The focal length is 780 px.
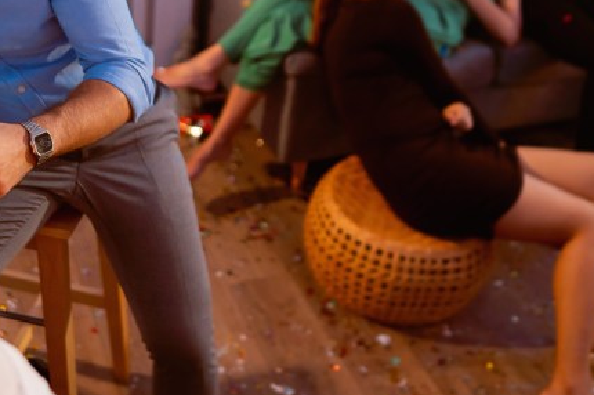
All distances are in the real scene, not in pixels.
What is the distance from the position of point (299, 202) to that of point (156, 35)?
0.90m

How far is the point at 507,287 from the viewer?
2447 mm

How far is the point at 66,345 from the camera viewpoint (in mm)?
1563

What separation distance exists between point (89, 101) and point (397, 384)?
45.7 inches

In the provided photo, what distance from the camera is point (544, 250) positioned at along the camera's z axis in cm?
261

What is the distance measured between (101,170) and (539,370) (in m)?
1.34

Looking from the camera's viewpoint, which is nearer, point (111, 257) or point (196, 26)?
point (111, 257)

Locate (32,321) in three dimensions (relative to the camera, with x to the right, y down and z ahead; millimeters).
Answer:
(-544, 255, 1593)

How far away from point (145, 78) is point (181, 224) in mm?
273

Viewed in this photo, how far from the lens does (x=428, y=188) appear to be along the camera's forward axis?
1.95m

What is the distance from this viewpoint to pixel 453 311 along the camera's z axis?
2193 millimetres

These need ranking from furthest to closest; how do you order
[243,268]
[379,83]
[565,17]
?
1. [565,17]
2. [243,268]
3. [379,83]

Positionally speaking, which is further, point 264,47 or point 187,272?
point 264,47

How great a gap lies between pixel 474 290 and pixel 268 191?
79 cm

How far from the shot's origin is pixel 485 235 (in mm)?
2019

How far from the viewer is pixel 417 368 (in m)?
2.14

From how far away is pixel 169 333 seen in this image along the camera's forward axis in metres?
1.41

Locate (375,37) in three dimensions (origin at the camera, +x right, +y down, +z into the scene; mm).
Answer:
(192, -399, 1966)

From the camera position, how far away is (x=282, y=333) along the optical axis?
7.08 ft

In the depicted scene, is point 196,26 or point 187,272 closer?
point 187,272

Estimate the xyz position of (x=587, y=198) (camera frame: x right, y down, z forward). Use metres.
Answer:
(0.74, -0.01, 2.16)

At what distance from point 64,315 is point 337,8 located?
1143 mm

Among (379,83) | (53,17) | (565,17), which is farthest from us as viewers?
(565,17)
